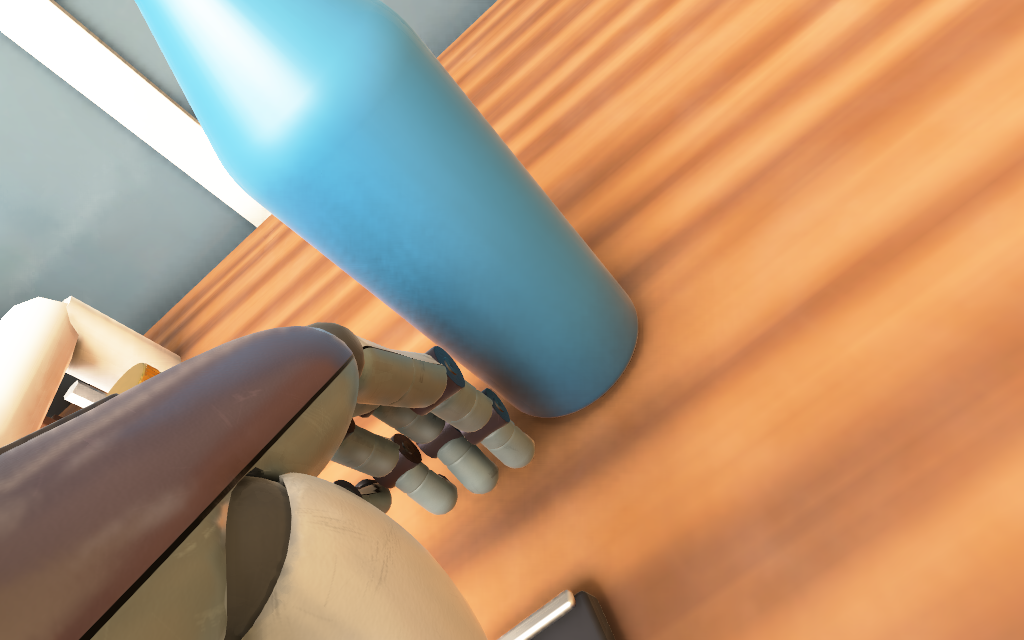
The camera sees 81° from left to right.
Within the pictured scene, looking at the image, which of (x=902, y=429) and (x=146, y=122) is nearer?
(x=902, y=429)

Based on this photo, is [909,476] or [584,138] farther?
[584,138]

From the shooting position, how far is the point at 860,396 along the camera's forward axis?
0.585 ft

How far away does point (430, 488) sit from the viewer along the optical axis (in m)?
0.215

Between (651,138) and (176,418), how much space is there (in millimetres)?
284

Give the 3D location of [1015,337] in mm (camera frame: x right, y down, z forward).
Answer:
(137, 5, 163)

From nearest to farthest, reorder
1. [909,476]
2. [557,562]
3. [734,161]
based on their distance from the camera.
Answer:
[909,476], [557,562], [734,161]

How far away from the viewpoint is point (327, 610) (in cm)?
7.4

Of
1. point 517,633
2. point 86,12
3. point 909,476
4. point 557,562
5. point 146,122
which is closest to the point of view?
point 909,476

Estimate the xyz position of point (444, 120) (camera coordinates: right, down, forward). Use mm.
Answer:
(-19, -55, 165)

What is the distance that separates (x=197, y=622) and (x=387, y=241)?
0.120 m

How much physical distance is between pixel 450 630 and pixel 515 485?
6.08 inches

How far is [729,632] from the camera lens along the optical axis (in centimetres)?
16.4

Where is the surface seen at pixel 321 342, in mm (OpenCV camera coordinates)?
(-37, 4, 116)

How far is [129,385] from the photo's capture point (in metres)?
0.338

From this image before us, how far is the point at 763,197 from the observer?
24.5 cm

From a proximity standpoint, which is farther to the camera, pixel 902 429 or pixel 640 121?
pixel 640 121

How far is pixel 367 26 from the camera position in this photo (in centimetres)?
15.1

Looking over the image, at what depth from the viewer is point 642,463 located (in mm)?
209

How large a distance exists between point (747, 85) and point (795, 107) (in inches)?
1.43

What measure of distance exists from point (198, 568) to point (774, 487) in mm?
161

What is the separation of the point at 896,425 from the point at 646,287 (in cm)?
11.0

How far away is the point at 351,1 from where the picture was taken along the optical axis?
15.3 cm
